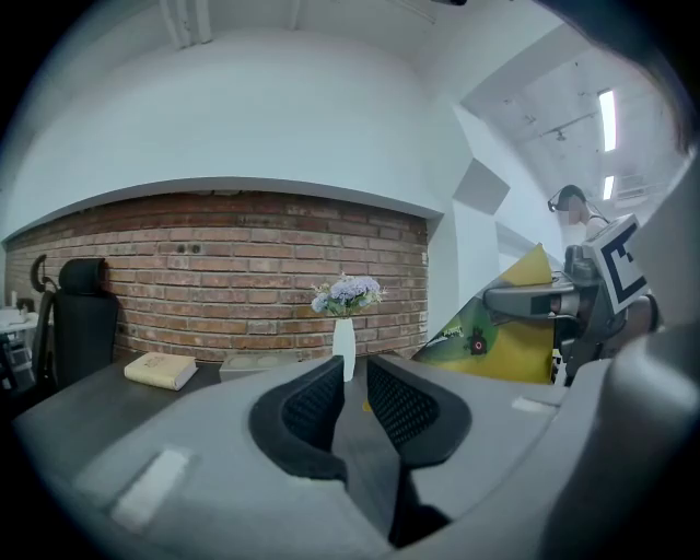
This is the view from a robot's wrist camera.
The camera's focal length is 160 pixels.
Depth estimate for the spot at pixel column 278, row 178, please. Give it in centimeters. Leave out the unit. 48.2
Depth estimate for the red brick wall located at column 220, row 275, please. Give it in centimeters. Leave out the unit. 52.7
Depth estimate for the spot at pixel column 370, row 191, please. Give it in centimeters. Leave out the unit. 58.9
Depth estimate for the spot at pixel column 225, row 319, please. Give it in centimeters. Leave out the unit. 52.7
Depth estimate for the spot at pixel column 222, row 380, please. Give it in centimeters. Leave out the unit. 36.0
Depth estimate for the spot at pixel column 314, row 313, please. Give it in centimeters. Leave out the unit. 64.1
